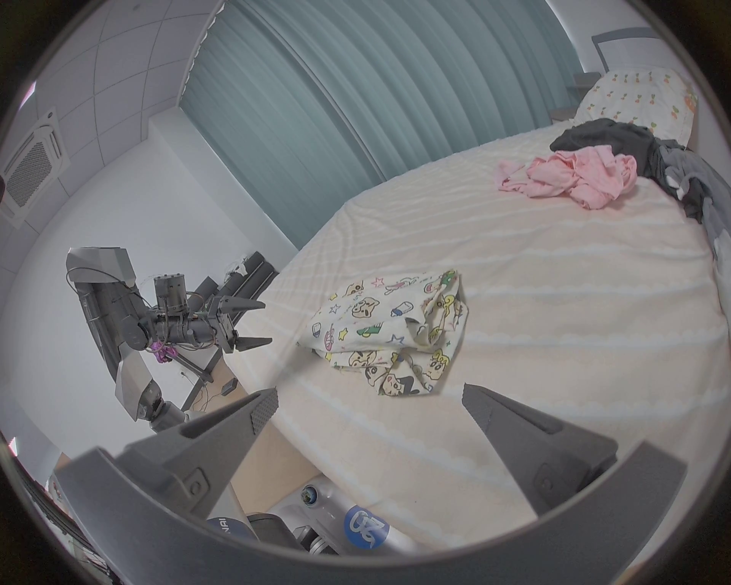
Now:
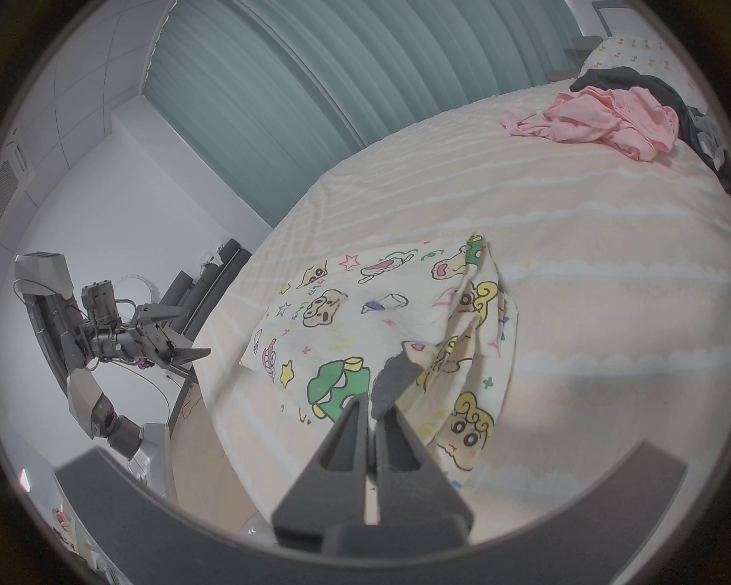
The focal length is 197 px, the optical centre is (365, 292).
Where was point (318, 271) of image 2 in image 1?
[357, 287]
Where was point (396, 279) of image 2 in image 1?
[406, 293]
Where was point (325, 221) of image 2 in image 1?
[354, 249]
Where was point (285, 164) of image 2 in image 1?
[312, 189]
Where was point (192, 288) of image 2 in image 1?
[216, 294]
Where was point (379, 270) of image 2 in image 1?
[396, 287]
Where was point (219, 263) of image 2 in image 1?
[244, 273]
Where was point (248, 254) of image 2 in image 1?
[272, 267]
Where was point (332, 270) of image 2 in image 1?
[367, 287]
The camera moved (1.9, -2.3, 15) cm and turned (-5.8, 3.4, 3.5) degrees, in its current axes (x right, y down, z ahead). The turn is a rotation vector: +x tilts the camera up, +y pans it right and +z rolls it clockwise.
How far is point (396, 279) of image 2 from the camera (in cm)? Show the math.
Same point in image 1: (406, 293)
Lens distortion: small
Corrected for the turn = (406, 293) rotated by (5.8, -3.4, -3.5) degrees = (393, 271)
Parallax in y = 271 - 279 = -8 px, too small to triangulate
Estimated depth ≈ 17.1 cm
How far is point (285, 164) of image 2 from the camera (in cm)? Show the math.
Same point in image 1: (312, 189)
Lens distortion: too large to triangulate
Estimated depth ≈ 153.6 cm
